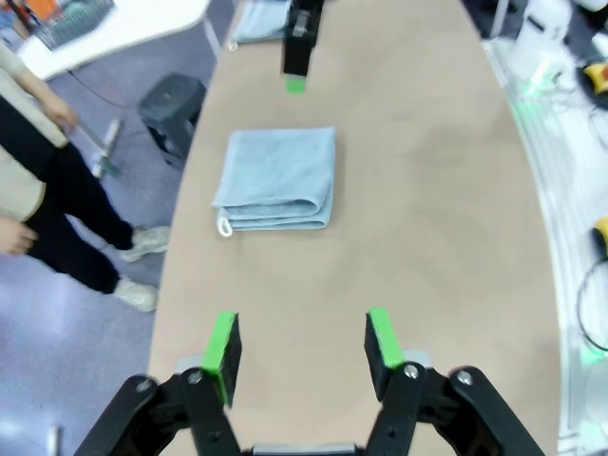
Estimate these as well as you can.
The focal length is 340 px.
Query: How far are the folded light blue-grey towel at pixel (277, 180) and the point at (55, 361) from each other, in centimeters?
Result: 173.4 centimetres
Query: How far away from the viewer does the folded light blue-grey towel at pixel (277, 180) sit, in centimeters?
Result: 52.9 centimetres
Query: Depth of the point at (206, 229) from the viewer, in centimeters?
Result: 52.7 centimetres
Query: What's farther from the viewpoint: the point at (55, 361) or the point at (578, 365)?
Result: the point at (55, 361)
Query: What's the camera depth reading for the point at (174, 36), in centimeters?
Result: 228.1 centimetres
